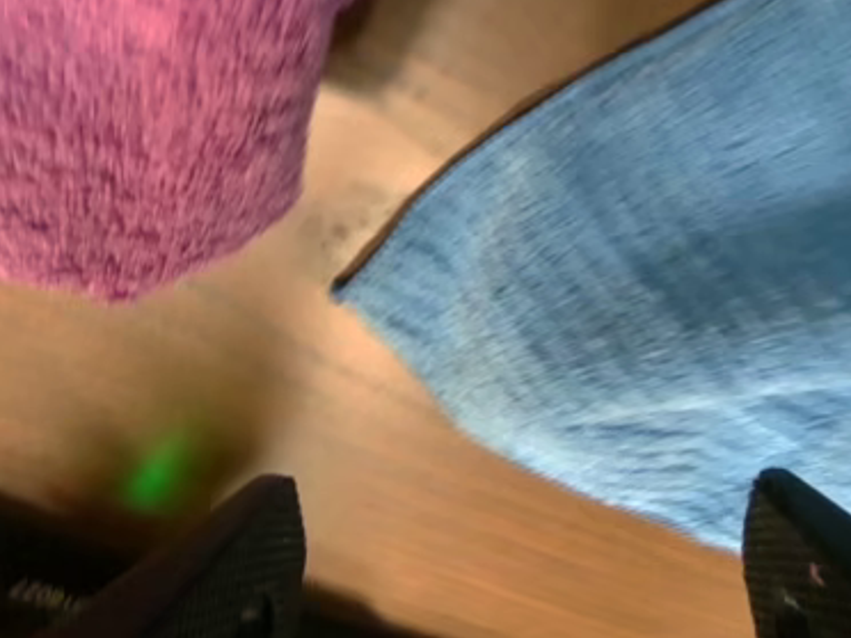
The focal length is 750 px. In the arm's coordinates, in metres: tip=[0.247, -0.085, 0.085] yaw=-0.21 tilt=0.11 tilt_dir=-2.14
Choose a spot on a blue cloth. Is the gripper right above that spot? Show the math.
Blue cloth: pixel (836, 252)
Going straight down, the gripper lands at: (522, 171)
Error right in the image ≈ 0.076 m
Error up in the image ≈ -0.016 m
Image right, in the arm's axes = (cos(yaw), sin(yaw)) = (cos(-0.21), sin(-0.21)) = (0.978, -0.208)
Image up, in the arm's axes = (-sin(yaw), cos(yaw)) = (0.208, 0.978)
Move = error right * image right + error up * image up = 0.076 * (0.978, -0.208) + (-0.016) * (0.208, 0.978) = (0.071, -0.031) m
Goal = tip + move = (0.247, -0.085) + (0.071, -0.031) = (0.318, -0.116) m
Length of the move = sqrt(0.071^2 + (-0.031)^2) = 0.077 m
Lined up (within 0.02 m)? 0.077 >= 0.02, so no
